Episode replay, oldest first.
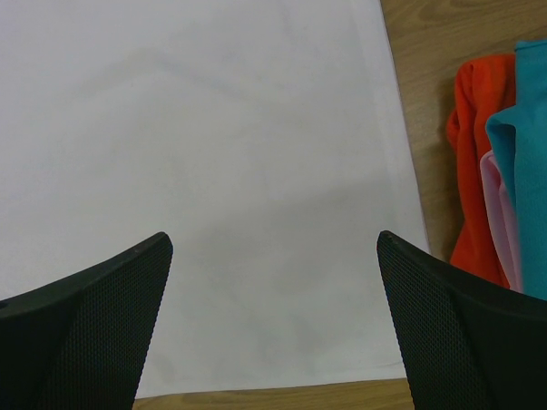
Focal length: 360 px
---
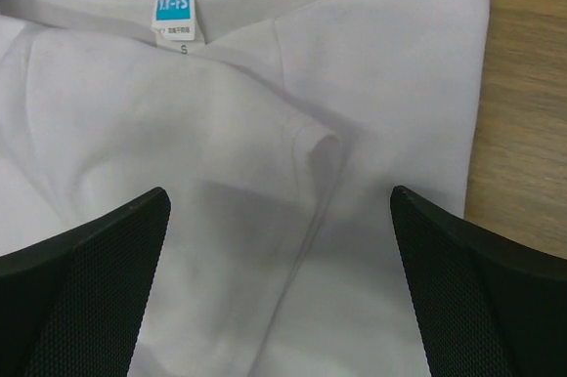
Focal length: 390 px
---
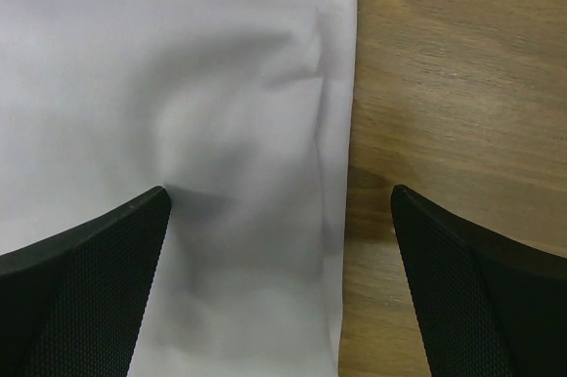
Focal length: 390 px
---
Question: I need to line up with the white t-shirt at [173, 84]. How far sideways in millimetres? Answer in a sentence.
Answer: The horizontal offset in the image from the tool tip to the white t-shirt at [173, 84] is 36 mm to the left.

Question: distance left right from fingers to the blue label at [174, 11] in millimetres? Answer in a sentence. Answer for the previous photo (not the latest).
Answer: The off-center distance of the blue label at [174, 11] from the gripper centerline is 44 mm to the left.

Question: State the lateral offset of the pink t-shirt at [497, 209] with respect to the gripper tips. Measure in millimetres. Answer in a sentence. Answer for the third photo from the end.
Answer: Compared with the fingertips, the pink t-shirt at [497, 209] sits off to the side by 125 mm to the right.

